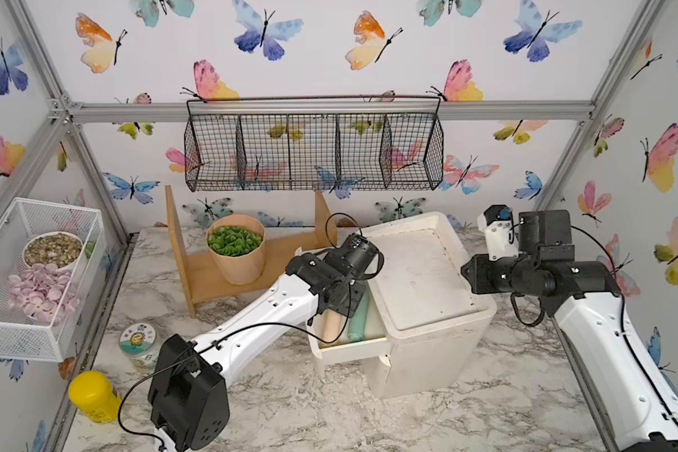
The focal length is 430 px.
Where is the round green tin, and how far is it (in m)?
(137, 338), 0.924 m
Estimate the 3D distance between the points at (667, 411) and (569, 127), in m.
0.793
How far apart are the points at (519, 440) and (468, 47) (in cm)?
81.6
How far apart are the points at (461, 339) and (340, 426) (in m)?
0.312
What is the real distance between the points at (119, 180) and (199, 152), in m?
0.269
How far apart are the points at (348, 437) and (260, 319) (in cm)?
45.1
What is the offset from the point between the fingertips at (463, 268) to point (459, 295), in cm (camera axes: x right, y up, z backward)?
-1.4, -5.0, 1.5
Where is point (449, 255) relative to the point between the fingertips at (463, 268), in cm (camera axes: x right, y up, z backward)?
-1.0, 2.8, -4.8
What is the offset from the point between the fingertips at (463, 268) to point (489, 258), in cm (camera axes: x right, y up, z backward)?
0.3, 1.4, 10.4
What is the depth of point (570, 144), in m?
1.022
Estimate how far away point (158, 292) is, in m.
1.108
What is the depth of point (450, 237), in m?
0.853
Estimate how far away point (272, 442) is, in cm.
86.7
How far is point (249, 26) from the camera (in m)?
0.848
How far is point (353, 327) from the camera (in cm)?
82.1
